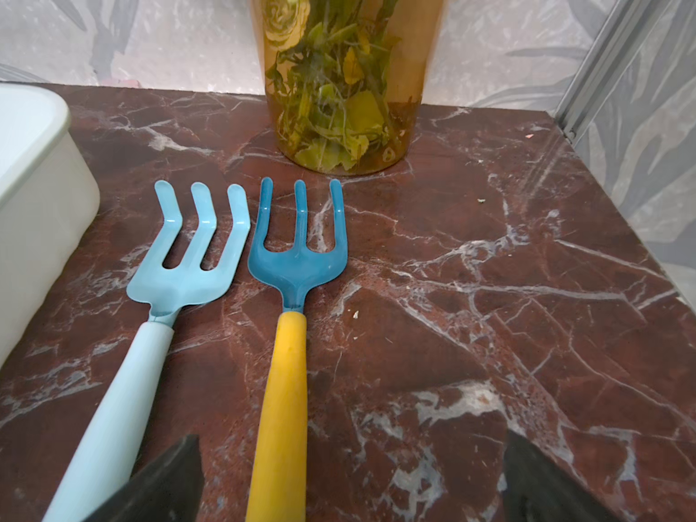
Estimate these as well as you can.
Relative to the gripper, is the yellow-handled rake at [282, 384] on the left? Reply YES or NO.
YES

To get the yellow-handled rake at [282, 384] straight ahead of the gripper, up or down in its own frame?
down

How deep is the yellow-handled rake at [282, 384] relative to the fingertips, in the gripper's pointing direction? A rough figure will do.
about 5 centimeters

